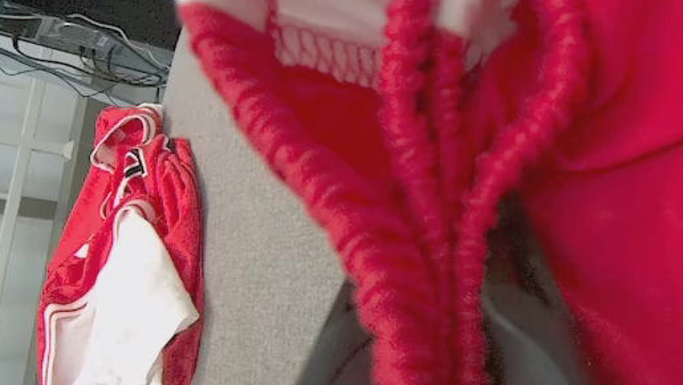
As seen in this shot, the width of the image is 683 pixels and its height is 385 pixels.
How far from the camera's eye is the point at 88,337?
1.315ft

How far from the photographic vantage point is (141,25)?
168.5 centimetres

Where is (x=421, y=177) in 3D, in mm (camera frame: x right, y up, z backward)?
(11, 2, -86)

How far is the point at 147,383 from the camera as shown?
34.3 centimetres

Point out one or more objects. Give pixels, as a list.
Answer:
- bunched elastic waistband [415, 59]

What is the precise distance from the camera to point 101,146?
1.726ft

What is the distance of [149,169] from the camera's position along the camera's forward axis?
1.415 feet

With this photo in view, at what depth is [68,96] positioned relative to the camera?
8.192 ft

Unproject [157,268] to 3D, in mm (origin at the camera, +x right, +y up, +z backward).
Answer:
(-94, -39, -361)

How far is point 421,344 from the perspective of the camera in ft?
0.243

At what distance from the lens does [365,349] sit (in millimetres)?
75

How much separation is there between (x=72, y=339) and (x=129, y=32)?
140.2 cm
